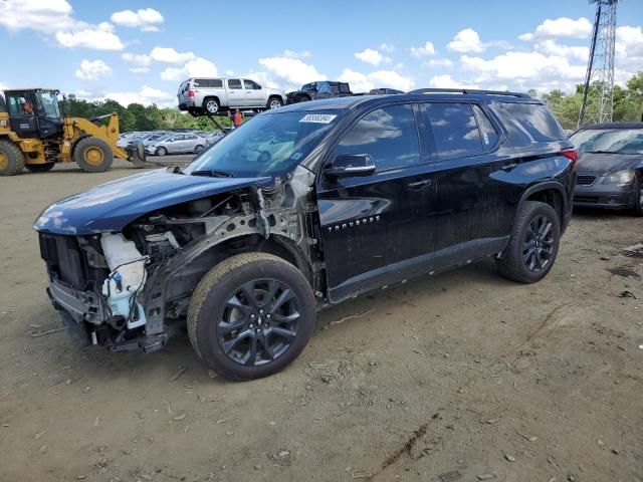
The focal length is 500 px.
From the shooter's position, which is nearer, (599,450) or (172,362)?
(599,450)

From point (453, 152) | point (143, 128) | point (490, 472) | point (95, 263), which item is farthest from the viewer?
point (143, 128)

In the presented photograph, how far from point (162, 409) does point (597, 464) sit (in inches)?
96.0

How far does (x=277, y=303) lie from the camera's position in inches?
130

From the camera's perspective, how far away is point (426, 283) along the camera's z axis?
5133 millimetres

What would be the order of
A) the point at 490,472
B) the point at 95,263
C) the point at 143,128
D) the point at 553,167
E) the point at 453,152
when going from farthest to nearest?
1. the point at 143,128
2. the point at 553,167
3. the point at 453,152
4. the point at 95,263
5. the point at 490,472

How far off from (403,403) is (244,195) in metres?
1.66

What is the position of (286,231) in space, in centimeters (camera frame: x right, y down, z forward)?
(-24, -7, 341)

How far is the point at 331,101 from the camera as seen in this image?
4.11 m

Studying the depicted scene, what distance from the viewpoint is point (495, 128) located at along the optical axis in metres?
4.62

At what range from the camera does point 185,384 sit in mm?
3342

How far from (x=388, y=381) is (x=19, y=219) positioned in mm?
8523

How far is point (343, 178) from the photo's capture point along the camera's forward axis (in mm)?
3492

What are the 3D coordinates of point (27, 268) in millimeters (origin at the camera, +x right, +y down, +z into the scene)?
(-3580, 337, 6031)

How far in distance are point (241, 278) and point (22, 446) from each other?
4.98ft

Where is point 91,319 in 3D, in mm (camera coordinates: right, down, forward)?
(-1394, 479, 3006)

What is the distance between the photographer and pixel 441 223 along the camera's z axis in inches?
163

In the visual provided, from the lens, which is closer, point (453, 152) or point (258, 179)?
point (258, 179)

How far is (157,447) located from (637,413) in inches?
108

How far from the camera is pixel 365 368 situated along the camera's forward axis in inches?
137

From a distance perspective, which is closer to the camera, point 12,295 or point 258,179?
point 258,179

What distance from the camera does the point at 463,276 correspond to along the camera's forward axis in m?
5.32

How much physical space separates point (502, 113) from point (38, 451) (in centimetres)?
453
